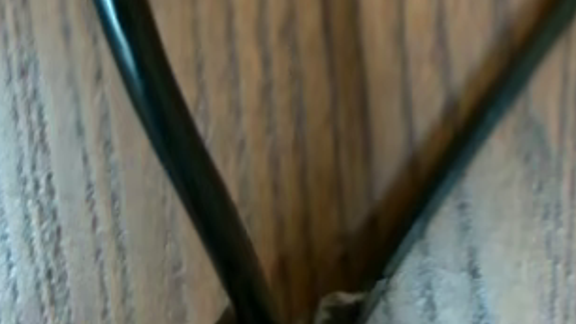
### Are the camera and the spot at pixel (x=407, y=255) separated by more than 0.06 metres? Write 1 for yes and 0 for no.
1

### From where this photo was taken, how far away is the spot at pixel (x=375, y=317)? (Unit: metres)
Around 0.108 metres.

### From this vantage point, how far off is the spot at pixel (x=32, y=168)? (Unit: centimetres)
Around 9.8 centimetres.

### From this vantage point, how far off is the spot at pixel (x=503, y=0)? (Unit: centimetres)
Around 9.7 centimetres.

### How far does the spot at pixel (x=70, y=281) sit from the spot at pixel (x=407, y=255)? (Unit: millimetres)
It comes to 57 millimetres.

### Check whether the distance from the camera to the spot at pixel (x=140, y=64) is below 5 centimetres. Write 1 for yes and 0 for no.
0

